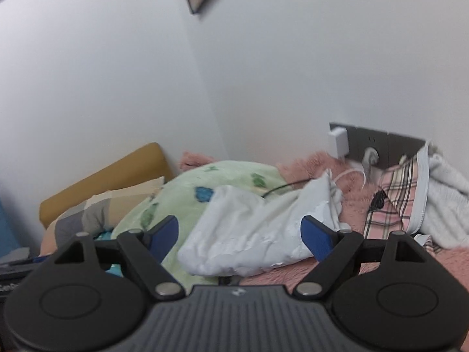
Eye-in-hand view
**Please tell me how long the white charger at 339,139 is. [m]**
0.072 m

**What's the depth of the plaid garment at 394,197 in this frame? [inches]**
11.0 in

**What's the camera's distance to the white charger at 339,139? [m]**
0.499 m

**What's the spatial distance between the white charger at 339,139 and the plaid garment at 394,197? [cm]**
24.1 cm

